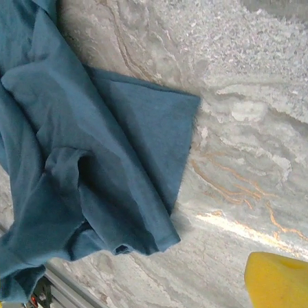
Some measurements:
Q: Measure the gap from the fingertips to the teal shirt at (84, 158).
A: approximately 233mm
